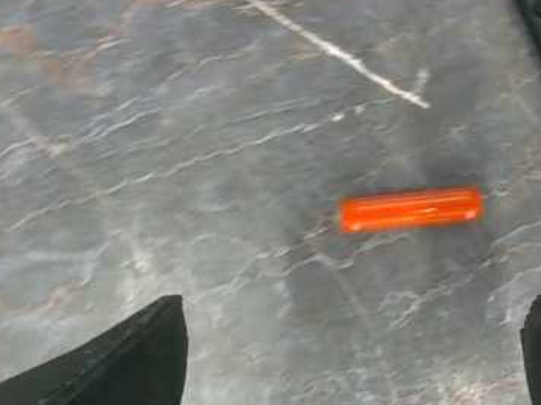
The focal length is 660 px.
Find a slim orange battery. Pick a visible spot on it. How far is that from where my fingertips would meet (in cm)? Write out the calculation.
Where the fingertips would meet: at (354, 309), depth ≈ 15.0 cm
Slim orange battery: at (443, 205), depth ≈ 20.0 cm
Ahead = object depth − fingertip depth = 20.0 − 15.0 = 5.0 cm
Right of the fingertips ≈ 2.6 cm
Down from the fingertips ≈ -2.5 cm
Straight-line distance = √(ahead² + right² + down²) = √(5.0² + 2.6² + (-2.5)²) = 6.2 cm
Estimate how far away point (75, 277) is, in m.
0.210
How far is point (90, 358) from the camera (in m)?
0.104
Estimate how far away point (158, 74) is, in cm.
20.5
